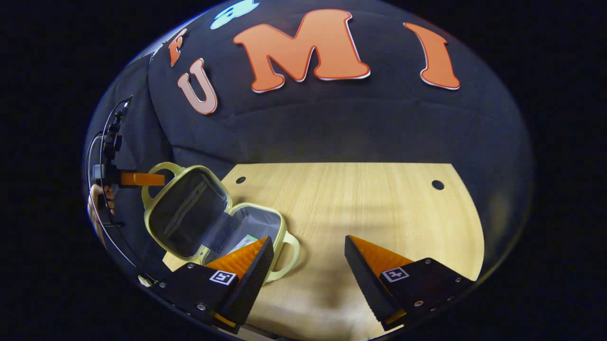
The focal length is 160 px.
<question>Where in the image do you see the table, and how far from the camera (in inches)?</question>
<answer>(360,208), 16.7 inches</answer>
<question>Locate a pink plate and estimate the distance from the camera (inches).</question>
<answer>There isn't a pink plate in this view.</answer>
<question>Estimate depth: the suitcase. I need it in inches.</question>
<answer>Looks like 15.7 inches.</answer>
